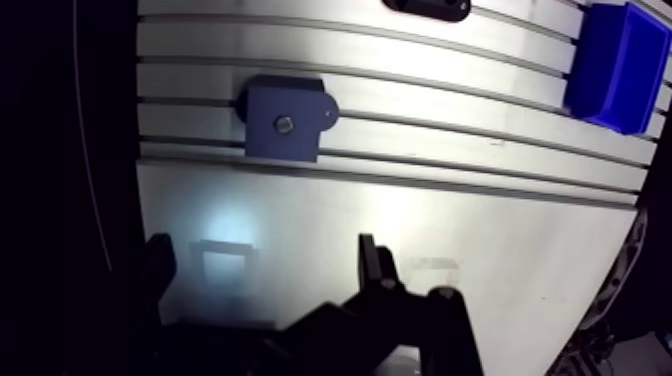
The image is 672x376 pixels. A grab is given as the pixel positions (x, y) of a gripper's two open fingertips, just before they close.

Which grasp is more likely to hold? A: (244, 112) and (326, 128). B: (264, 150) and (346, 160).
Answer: A

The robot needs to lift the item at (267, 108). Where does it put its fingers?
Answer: [[243, 113], [328, 120]]

